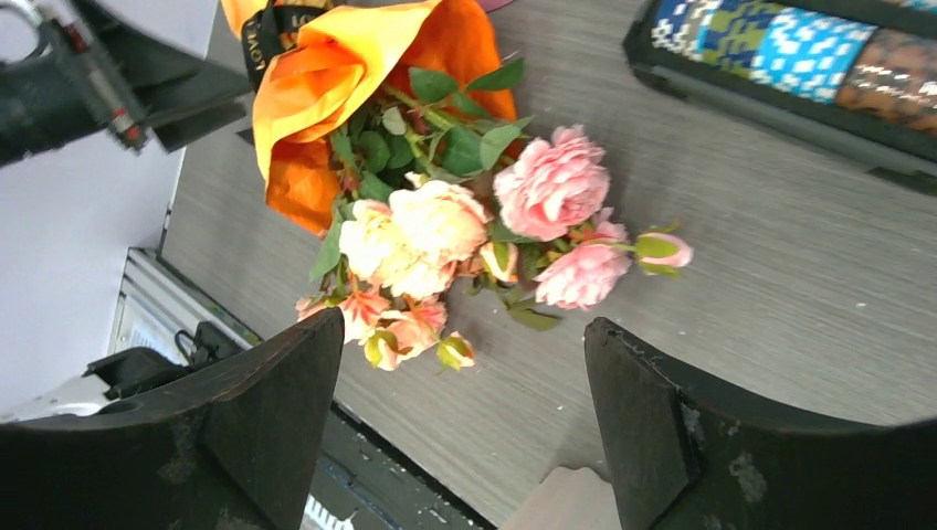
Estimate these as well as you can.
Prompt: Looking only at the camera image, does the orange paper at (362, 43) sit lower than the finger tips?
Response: no

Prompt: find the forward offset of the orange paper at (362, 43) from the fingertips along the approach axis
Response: 28.1 centimetres

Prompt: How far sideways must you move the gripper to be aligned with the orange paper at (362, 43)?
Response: 8.1 centimetres left

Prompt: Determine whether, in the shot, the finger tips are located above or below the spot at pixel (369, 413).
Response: above

